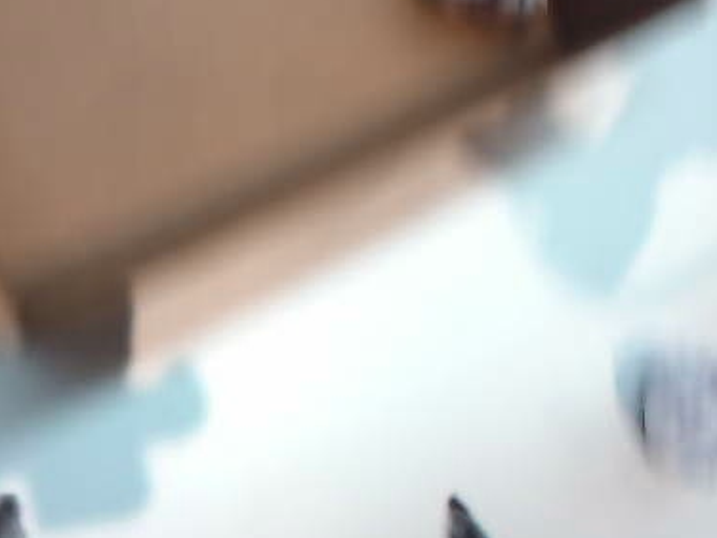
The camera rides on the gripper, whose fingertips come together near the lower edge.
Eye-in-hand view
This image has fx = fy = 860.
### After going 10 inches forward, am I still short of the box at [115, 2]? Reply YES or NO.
NO

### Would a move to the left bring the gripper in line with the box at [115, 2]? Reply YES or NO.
YES

